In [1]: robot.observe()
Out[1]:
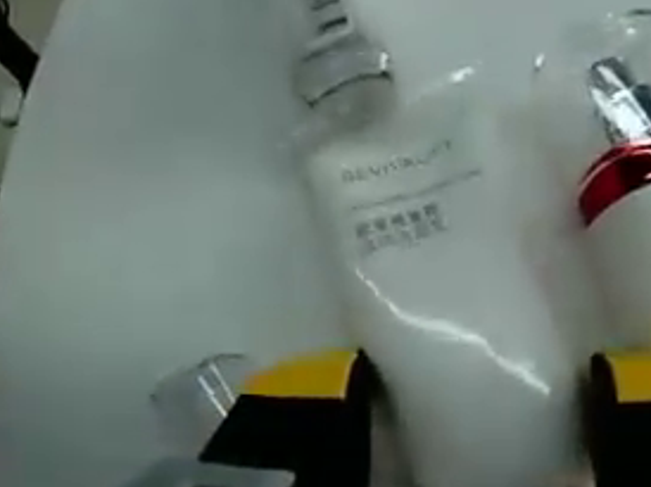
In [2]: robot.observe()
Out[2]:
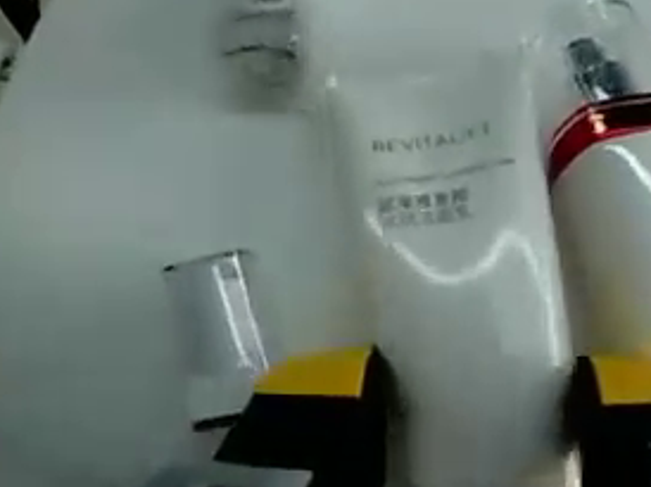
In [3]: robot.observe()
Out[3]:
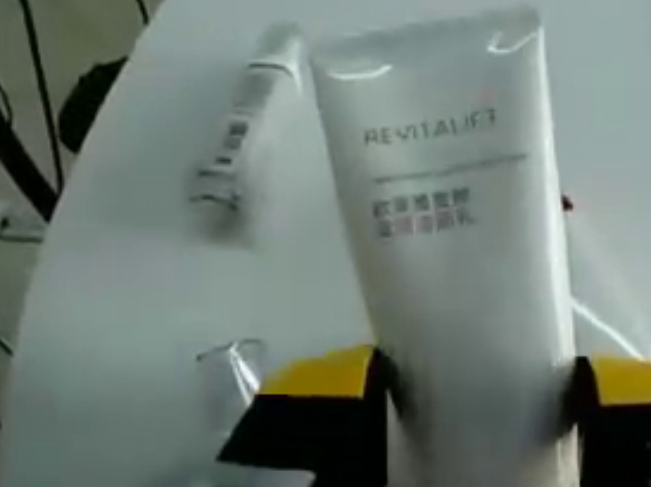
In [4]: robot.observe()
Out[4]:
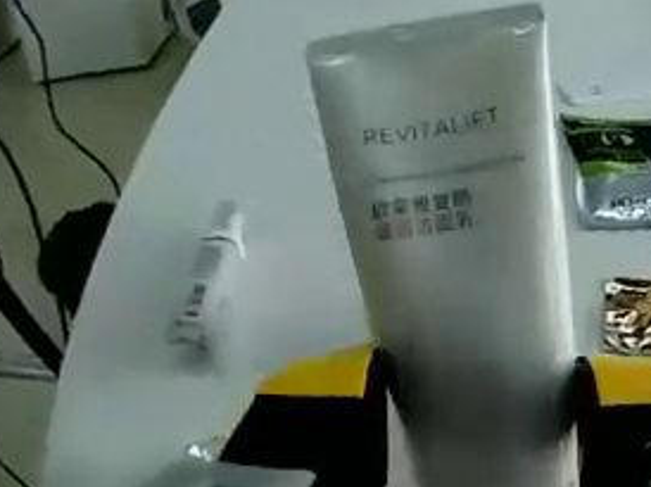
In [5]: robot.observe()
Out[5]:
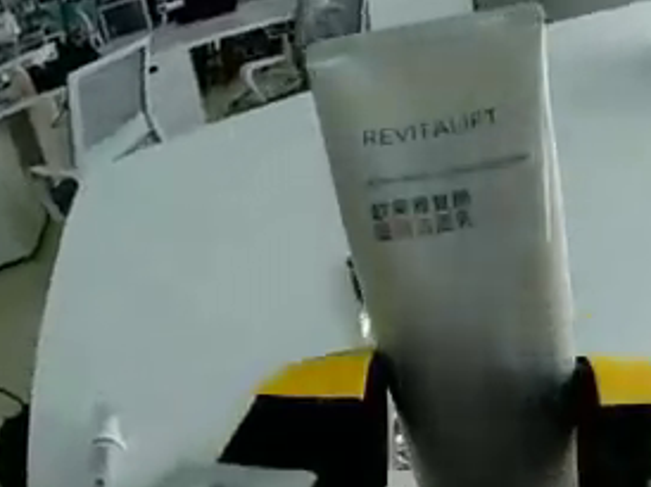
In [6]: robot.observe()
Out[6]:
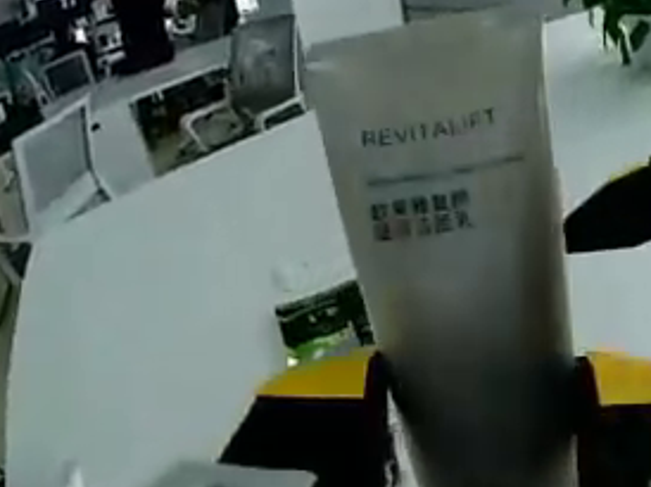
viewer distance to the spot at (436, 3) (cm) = 338.4
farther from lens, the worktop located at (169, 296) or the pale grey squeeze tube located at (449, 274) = worktop
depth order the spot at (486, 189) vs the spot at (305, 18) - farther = spot at (305, 18)
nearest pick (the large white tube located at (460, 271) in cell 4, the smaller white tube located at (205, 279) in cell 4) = large white tube
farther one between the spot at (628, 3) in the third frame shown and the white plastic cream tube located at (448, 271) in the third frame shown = spot at (628, 3) in the third frame shown
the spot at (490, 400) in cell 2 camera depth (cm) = 10.1
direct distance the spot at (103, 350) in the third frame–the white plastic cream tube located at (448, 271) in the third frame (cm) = 17.8
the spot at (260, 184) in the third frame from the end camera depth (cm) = 42.7
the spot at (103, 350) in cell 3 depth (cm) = 21.0
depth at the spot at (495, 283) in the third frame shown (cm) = 9.3
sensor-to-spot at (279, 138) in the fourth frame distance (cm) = 47.3
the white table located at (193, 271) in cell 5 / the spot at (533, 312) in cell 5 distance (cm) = 56.4
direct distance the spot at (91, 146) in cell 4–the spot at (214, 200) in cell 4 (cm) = 189.1
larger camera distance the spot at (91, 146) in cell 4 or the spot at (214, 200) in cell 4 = spot at (91, 146) in cell 4
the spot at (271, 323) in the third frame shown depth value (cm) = 20.6
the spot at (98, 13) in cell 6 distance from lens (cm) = 393.1
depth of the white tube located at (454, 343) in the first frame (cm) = 10.3
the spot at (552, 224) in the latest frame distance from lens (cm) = 10.0
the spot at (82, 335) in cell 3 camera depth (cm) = 21.5
